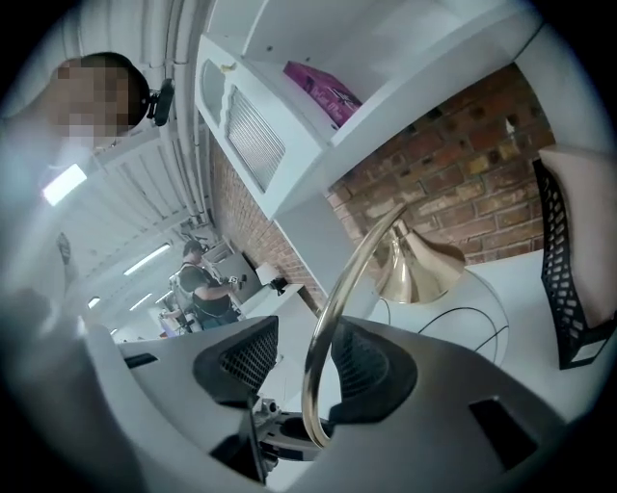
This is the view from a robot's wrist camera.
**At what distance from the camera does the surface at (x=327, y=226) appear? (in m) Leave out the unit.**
0.540

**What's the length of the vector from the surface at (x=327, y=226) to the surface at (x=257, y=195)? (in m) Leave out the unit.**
0.271

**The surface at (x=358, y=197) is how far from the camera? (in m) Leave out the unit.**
0.541

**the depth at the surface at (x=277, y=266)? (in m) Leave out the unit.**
1.649

